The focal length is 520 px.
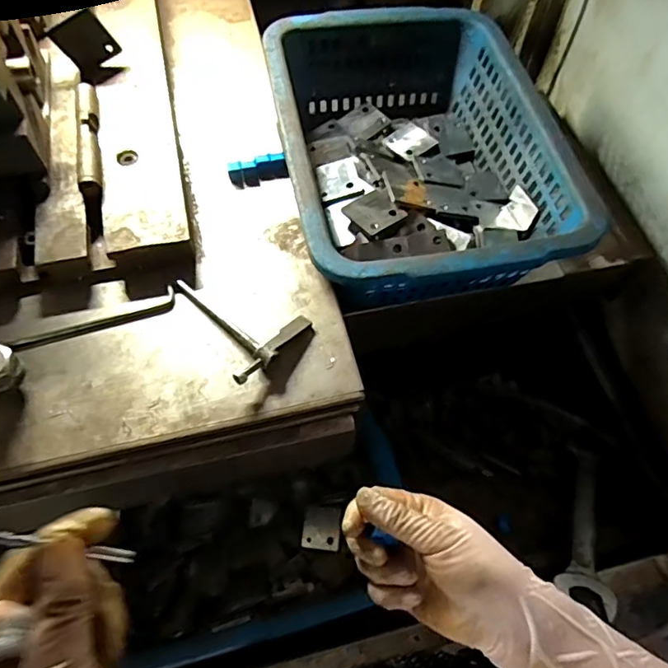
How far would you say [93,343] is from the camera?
388 millimetres

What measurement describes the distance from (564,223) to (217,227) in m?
0.302

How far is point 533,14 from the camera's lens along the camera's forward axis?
27.83 inches

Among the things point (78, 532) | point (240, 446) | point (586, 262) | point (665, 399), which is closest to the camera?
point (78, 532)

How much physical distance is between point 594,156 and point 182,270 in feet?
1.870

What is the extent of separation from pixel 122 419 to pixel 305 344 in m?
0.137

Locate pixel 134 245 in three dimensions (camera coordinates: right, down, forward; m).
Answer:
(-0.151, -0.066, 0.401)

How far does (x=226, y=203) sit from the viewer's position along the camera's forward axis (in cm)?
45.7

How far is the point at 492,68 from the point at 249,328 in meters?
0.391

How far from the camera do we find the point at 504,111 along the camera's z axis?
543 mm

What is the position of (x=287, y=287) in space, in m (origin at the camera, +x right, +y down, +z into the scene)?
(-0.037, -0.037, 0.416)

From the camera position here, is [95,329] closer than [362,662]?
Yes

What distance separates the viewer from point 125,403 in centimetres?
36.7

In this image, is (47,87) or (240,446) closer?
(240,446)

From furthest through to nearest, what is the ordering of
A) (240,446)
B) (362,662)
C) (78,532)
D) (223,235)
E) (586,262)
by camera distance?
(586,262)
(362,662)
(223,235)
(240,446)
(78,532)

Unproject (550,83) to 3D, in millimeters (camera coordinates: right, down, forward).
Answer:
(313, -361, 761)

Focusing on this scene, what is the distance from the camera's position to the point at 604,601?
50.4cm

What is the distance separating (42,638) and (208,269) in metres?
0.285

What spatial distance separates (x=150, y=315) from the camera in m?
0.400

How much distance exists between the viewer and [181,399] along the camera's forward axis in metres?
0.367

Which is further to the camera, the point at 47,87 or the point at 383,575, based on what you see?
the point at 47,87

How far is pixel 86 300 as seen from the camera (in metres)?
0.405

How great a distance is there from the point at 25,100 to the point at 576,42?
2.148 ft
